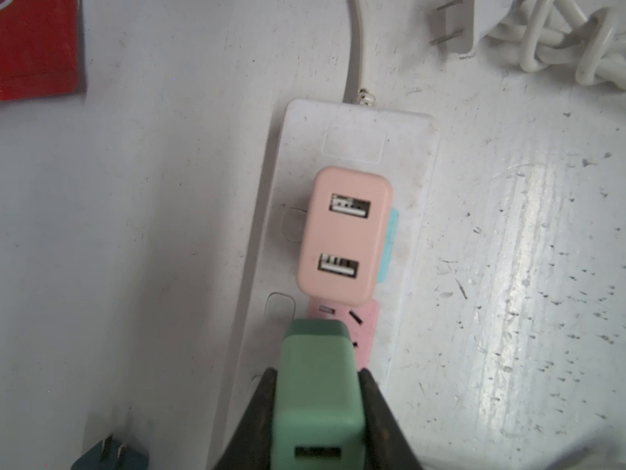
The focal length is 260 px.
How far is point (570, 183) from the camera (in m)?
0.14
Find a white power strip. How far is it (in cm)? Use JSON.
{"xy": [384, 142], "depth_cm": 12.9}
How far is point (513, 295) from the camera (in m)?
0.14
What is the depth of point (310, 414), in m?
0.07
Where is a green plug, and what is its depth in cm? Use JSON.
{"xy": [319, 415], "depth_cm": 6.7}
